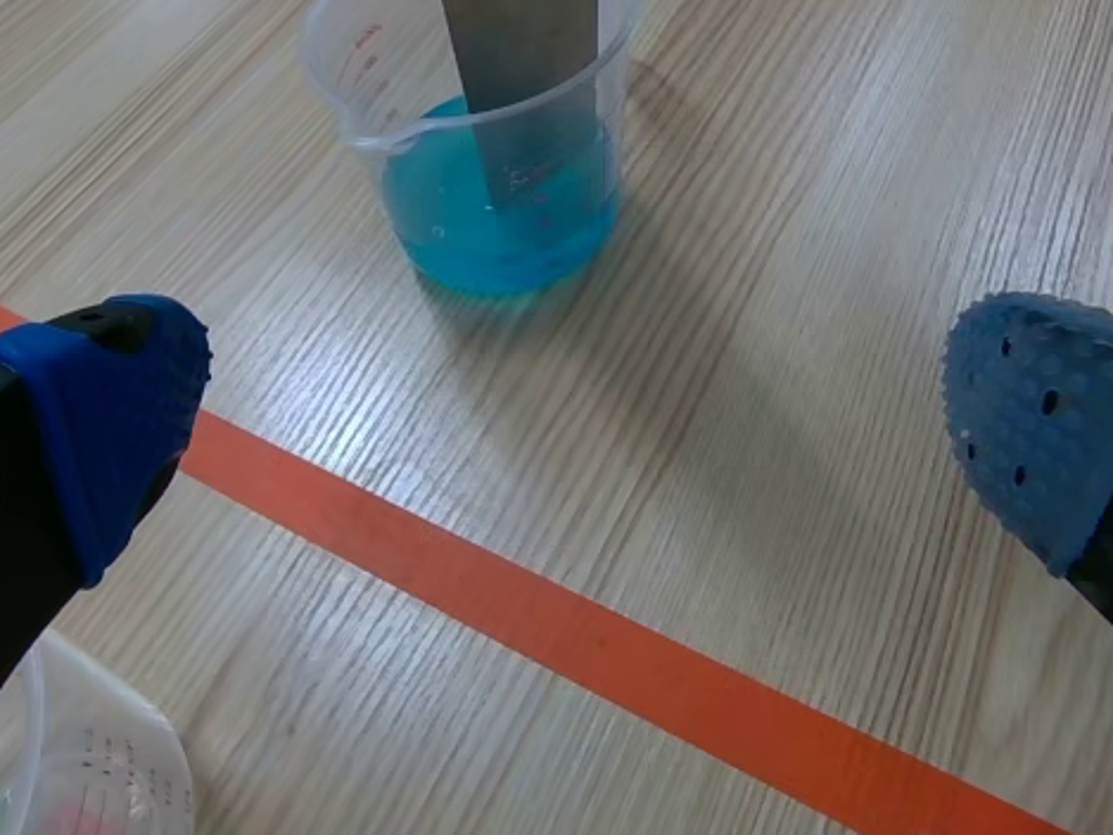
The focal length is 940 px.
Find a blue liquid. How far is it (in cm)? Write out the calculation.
Position in the image: (478, 247)
Edge pixels: (391, 216), (617, 204)
Apparent size = √((617 - 391)² + (216 - 204)²) = 226 px
Real size ≈ 7.0 cm
Distance = focal length · real size / apparent size = 940 · 7.0 / 226 = 29.1 cm
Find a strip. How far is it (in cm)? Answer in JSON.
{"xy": [853, 776], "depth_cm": 20.2}
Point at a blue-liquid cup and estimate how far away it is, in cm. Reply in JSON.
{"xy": [378, 51], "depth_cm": 29.0}
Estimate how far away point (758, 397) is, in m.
0.26
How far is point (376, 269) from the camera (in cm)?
31.6
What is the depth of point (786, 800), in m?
0.20
